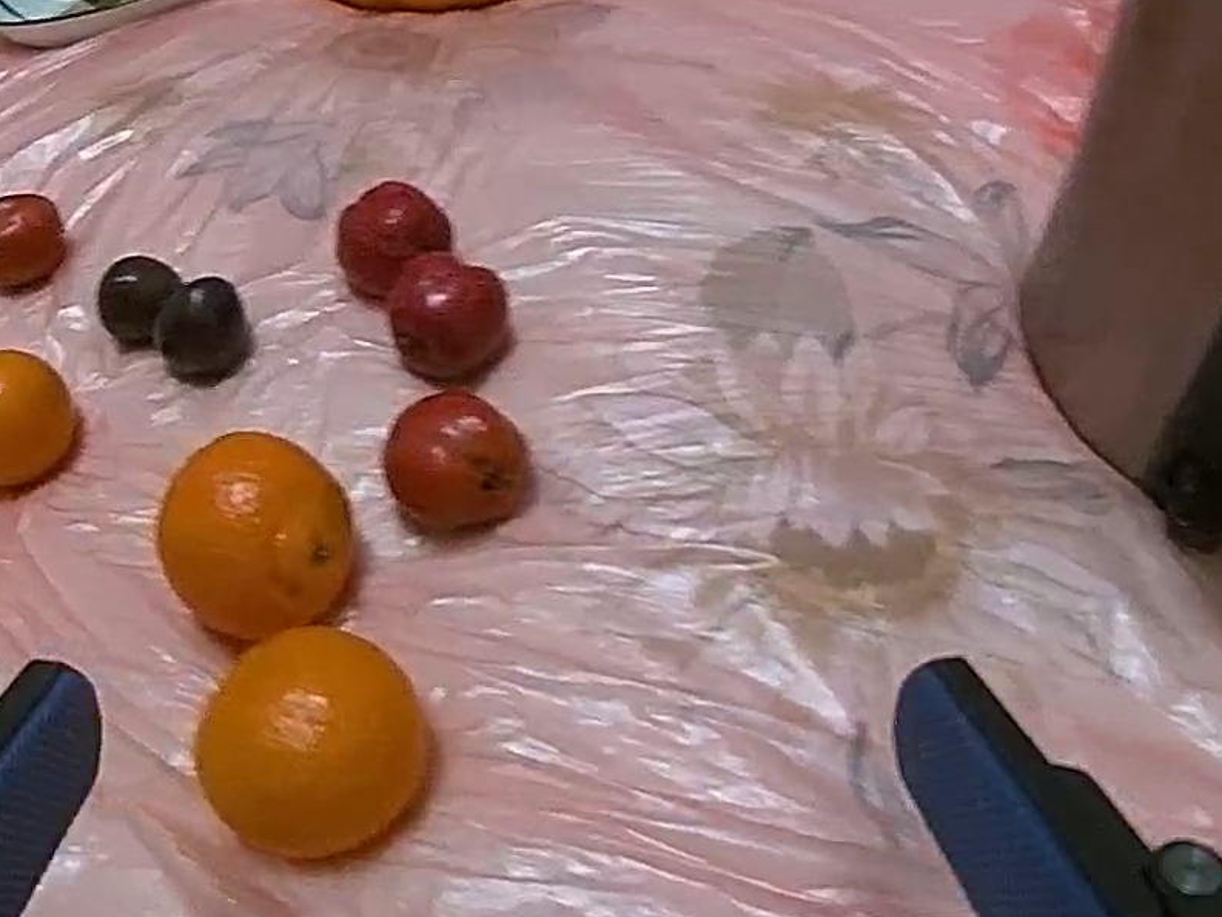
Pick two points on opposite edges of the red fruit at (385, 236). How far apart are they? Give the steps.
Real size ≈ 3.3 cm
Edge pixels: (342, 269), (432, 201)
Size in the image = sqrt((432 - 342)^2 + (269 - 201)^2) = 113 px
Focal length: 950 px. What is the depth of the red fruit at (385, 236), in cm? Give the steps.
Distance from the camera = focal length * real size / size in the image = 950 * 3.3 / 113 = 27.7 cm
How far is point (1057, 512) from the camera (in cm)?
20.8
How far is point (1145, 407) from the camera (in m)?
0.218
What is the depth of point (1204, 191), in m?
0.182
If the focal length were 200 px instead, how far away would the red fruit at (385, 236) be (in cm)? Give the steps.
Distance from the camera = focal length * real size / size in the image = 200 * 3.3 / 113 = 5.8 cm
